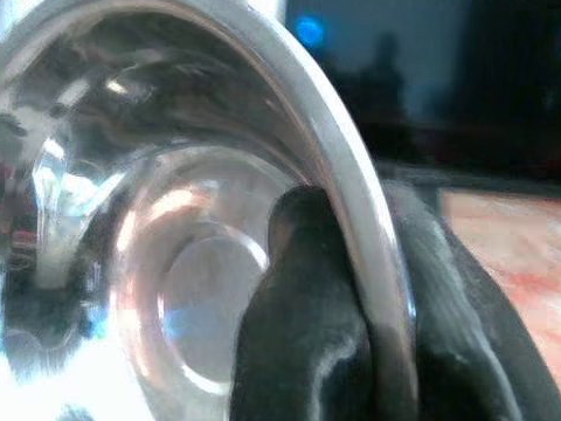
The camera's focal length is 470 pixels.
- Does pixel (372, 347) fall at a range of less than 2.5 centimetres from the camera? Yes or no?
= No.
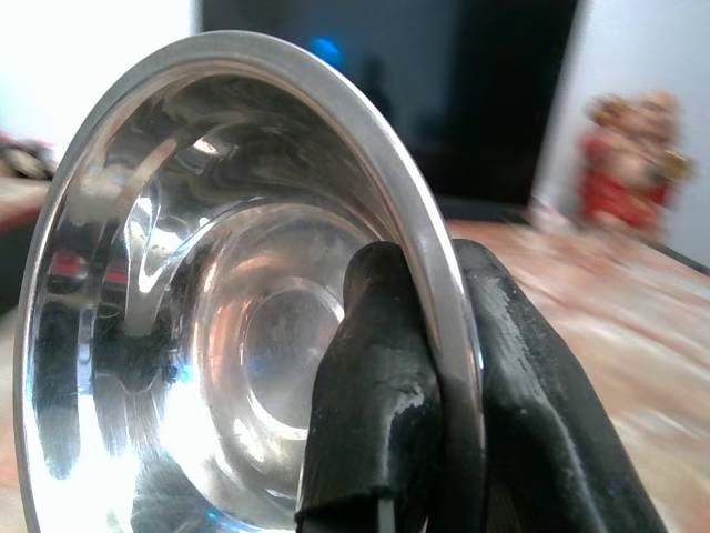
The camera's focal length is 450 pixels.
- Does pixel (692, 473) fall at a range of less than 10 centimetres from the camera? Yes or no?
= No.
